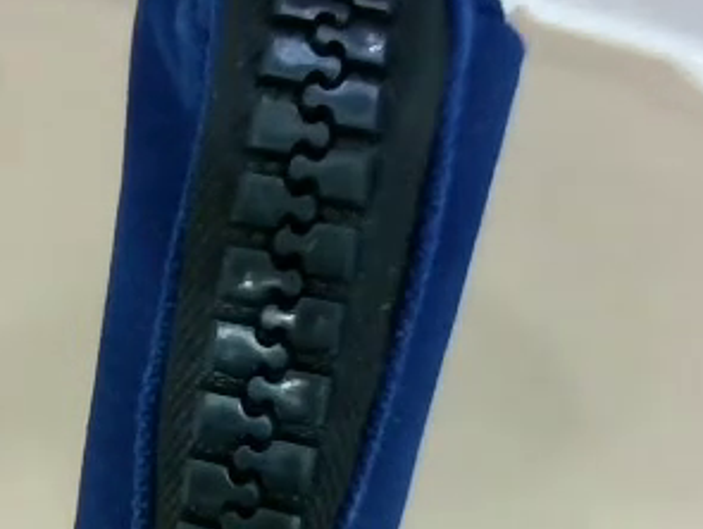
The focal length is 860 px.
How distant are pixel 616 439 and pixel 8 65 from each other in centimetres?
32.0

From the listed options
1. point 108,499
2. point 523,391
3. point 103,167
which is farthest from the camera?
point 523,391

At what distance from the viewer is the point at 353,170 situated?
0.290 feet

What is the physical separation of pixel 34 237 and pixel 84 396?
7.7 cm

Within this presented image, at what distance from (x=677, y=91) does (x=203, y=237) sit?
31.8cm

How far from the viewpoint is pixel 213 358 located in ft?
0.286

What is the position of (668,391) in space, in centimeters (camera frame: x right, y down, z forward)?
(14.9, 5.5, 38.5)

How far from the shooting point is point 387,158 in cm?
9.0

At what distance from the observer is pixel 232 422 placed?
88mm

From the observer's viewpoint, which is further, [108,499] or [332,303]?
[108,499]

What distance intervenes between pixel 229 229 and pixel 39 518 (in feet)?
1.186

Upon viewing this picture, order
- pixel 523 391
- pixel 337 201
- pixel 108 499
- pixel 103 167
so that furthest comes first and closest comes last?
pixel 523 391 > pixel 103 167 > pixel 108 499 > pixel 337 201

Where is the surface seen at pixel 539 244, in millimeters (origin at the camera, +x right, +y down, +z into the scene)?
(81, -10, 369)

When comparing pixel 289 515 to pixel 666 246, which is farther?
pixel 666 246

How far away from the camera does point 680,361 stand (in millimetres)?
382

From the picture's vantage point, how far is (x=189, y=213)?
0.091 m

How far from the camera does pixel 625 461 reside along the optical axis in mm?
393

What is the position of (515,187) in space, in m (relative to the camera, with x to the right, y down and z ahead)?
(0.070, -0.033, 0.363)

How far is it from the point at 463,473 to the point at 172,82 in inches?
11.76

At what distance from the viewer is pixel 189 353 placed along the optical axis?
0.088 m

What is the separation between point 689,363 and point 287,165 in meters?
0.341

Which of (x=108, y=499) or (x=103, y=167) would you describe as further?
(x=103, y=167)

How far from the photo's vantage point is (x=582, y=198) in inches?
14.34
